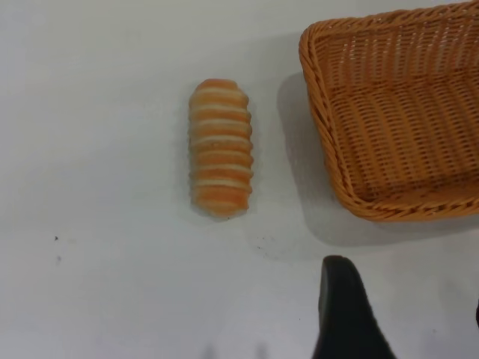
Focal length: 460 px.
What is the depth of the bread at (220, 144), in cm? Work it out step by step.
Actual span ≈ 13.3 cm
Edge pixels: (218, 80), (223, 216)
Span in the image = √((223 − 218)² + (216 − 80)²) = 136 px
Distance = focal length × actual span ÷ span in the image = 460 × 13.3 ÷ 136 = 45.0 cm
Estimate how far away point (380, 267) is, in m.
0.430
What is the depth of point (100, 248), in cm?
41.9
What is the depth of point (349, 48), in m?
0.442
